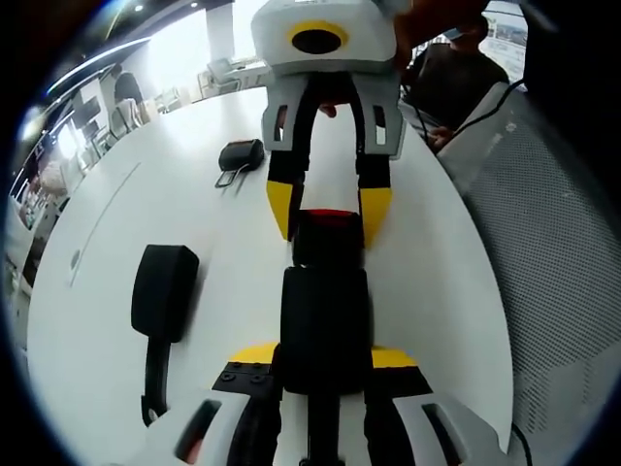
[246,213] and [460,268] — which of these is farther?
[246,213]

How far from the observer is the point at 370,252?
161mm

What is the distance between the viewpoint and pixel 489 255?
176 mm

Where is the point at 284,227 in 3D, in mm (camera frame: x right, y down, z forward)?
(-27, -16, 156)

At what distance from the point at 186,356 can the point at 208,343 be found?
23mm

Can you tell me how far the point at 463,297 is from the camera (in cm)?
13.7

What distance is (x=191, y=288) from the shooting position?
0.138 meters

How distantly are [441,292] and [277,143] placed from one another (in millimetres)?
167

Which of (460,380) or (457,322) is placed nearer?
(460,380)

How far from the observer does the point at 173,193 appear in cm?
20.8

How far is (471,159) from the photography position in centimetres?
20.0

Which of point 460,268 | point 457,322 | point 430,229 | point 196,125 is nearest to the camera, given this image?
point 457,322

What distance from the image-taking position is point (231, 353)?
0.117m

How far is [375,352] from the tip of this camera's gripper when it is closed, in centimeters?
3.5

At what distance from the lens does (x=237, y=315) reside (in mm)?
132

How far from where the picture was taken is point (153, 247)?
0.128m

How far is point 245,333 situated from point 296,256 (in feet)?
0.214

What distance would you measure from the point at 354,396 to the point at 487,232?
222 millimetres

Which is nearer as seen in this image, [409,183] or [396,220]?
[396,220]

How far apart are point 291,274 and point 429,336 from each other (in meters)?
0.106

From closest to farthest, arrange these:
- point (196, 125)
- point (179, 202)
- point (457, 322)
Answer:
point (457, 322) → point (179, 202) → point (196, 125)

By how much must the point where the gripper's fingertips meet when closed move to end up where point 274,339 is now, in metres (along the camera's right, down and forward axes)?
(-0.034, 0.001, 0.009)

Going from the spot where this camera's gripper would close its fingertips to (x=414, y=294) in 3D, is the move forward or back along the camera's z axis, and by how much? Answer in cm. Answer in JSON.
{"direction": "forward", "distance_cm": 2.5}

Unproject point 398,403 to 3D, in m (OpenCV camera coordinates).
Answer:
(0.026, 0.052, 0.051)

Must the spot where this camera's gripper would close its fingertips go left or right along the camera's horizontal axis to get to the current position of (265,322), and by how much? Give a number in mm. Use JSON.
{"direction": "left", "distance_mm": 41}

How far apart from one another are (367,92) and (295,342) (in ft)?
0.512

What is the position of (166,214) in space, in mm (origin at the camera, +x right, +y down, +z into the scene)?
(-180, -41, 188)
